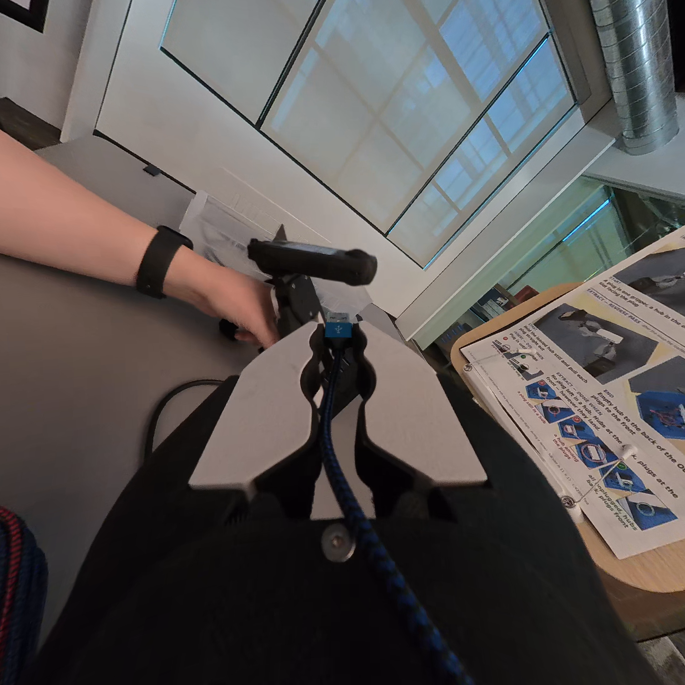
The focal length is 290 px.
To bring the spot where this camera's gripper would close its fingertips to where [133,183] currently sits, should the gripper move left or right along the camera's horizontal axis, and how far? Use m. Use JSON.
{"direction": "left", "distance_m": 0.336}

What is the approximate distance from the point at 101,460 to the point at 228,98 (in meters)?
2.851

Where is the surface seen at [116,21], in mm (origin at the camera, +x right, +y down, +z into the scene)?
(-1351, -1916, 1718)

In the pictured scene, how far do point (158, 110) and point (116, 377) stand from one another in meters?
2.778

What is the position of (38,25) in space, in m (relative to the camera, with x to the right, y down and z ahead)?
(-0.585, -0.610, 0.554)

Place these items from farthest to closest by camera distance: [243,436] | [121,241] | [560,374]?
[560,374] > [121,241] > [243,436]

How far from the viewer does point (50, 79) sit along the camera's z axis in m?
1.713

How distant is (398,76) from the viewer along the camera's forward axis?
234.7 cm

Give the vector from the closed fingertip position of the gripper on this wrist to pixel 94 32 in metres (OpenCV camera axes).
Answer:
(-1.367, -1.701, 1.439)

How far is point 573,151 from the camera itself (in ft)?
9.323

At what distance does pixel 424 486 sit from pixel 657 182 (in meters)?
3.640

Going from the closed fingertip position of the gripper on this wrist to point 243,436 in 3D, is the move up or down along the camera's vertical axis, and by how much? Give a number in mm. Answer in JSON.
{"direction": "down", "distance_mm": 32}

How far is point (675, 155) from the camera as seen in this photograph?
7.552 feet

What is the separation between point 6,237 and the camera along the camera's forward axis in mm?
226

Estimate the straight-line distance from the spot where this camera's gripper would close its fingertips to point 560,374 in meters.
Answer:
0.371

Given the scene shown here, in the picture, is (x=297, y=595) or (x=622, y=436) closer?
(x=297, y=595)

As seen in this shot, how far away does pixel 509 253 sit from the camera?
129.61 inches

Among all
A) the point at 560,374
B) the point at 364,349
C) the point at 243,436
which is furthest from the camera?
the point at 560,374

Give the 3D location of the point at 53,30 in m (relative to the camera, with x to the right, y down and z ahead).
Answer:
(-1.609, -1.738, 1.599)

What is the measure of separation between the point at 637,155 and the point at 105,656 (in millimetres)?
3948

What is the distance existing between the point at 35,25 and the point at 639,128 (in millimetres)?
3643

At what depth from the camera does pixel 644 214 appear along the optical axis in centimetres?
354.2

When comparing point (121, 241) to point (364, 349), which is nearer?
point (364, 349)

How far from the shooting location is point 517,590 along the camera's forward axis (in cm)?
4.4

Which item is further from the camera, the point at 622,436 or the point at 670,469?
the point at 622,436

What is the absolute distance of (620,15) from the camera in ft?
5.912

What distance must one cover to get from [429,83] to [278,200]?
63.26 inches
